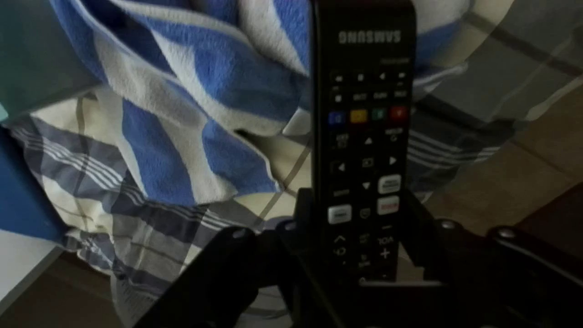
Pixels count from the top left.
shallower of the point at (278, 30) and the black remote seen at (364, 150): the black remote seen at (364, 150)
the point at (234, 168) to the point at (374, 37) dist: 0.326 m
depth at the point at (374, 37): 0.126 m
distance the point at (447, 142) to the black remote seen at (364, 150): 0.289 m
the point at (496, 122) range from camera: 0.377 m
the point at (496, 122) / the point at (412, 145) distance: 0.095 m
